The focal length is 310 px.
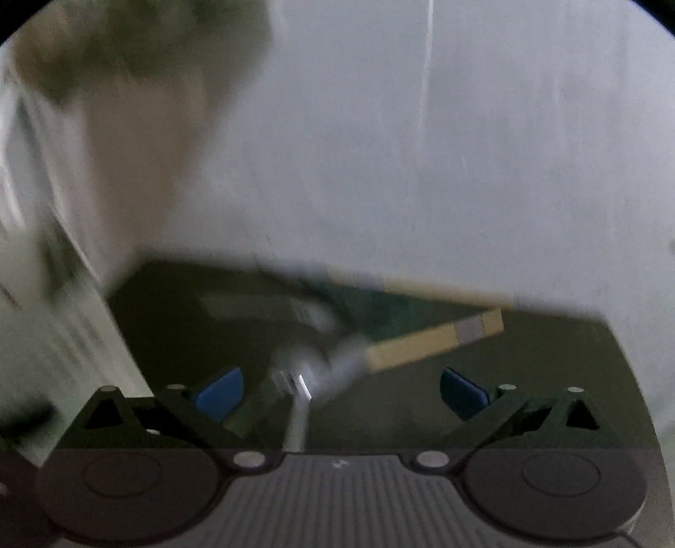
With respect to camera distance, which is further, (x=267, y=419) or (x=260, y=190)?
(x=260, y=190)

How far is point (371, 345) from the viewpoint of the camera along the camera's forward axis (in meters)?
0.289

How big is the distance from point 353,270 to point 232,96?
0.247 meters

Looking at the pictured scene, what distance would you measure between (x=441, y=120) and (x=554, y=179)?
0.138m

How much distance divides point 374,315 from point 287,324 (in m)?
0.089

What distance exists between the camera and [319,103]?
26.4 cm

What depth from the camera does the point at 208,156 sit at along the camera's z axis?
0.314 metres

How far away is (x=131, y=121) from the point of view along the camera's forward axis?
0.290m

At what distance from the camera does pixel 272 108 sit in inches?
10.77

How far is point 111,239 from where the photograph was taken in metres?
0.418

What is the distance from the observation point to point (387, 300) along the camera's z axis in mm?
340

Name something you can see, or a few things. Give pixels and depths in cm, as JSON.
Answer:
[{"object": "wood-coloured handle", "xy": [435, 342], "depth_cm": 29.5}, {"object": "metal utensil", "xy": [321, 371], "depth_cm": 26.0}]

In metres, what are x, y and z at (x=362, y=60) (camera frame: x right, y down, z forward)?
(0.020, -0.215, 0.232)

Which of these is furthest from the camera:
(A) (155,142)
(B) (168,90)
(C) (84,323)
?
(A) (155,142)

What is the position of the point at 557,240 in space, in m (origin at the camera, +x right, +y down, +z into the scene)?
(0.253, -0.060, 0.300)

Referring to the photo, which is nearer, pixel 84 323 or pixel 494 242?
pixel 84 323

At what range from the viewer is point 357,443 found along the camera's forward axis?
21.1 centimetres

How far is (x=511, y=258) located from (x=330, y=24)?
0.318 m
